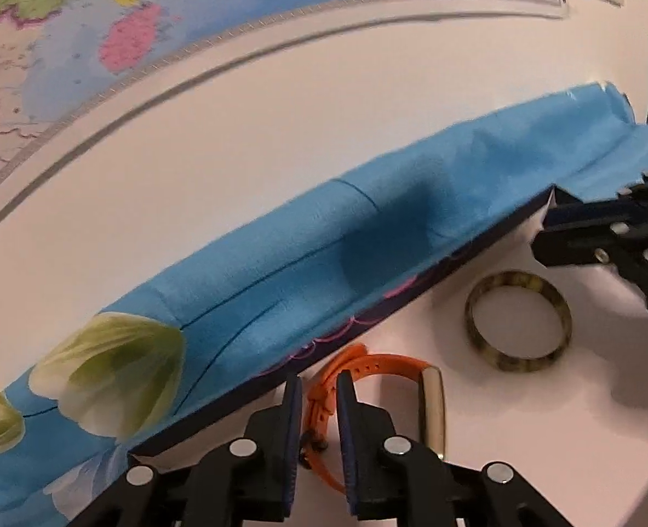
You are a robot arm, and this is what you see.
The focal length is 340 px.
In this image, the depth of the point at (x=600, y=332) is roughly 13.7 centimetres.
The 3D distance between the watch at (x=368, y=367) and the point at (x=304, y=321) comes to 7.9 centimetres.
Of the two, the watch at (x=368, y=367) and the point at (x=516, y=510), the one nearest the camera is the point at (x=516, y=510).
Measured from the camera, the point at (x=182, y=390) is 20.7 centimetres away.
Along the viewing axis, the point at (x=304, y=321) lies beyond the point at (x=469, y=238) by 5.4 centimetres.
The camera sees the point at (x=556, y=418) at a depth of 11.6 centimetres.
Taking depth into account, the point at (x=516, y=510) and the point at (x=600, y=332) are 14.3 centimetres apart.
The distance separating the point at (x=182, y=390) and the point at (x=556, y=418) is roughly 22.7 centimetres.
